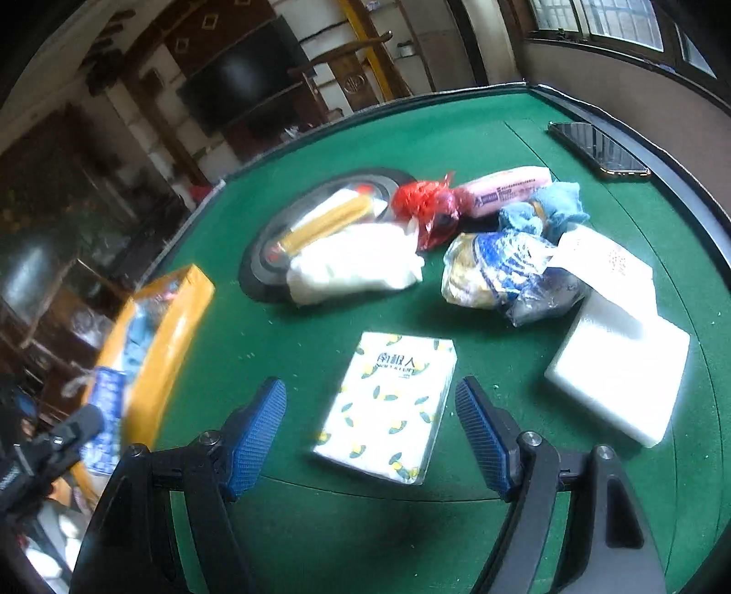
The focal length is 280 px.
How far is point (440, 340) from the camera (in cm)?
14.7
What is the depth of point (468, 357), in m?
0.15
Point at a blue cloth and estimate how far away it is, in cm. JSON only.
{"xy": [559, 198], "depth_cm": 14.9}
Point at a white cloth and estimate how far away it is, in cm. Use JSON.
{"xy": [369, 256], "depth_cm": 18.5}
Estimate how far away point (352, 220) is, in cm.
20.7
